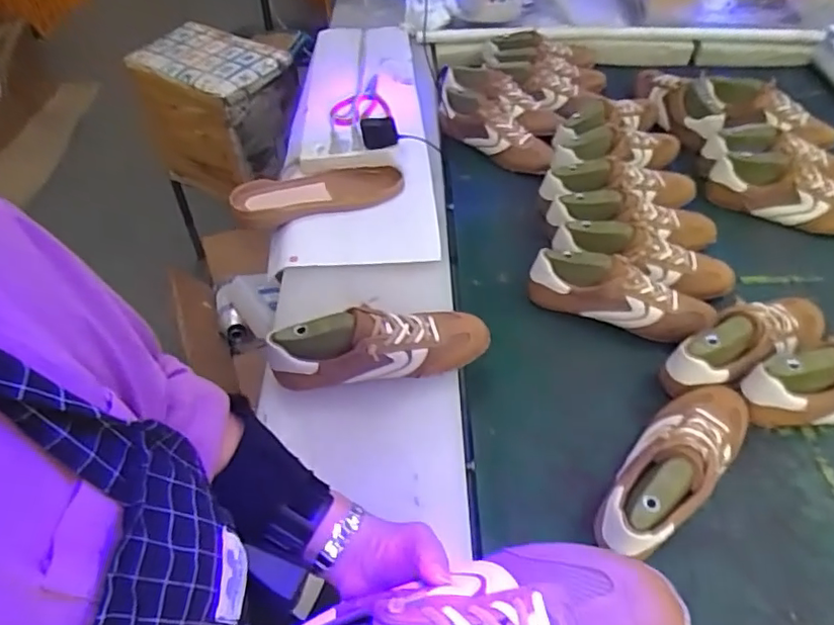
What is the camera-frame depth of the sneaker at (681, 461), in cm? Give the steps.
Edges: (728, 386), (615, 552)
Physical size across the line of sight ~ 22.2 cm
Apparent size = sqrt((728 - 615)**2 + (552 - 386)**2) = 201 px
Focal length ~ 590 px
Distance = focal length * physical size / apparent size = 590 * 22.2 / 201 = 65.2 cm
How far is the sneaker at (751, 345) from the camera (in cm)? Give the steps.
Edges: (660, 380), (816, 304)
Physical size across the line of sight ~ 22.7 cm
Apparent size = sqrt((816 - 660)**2 + (380 - 304)**2) = 174 px
Distance = focal length * physical size / apparent size = 590 * 22.7 / 174 = 77.0 cm
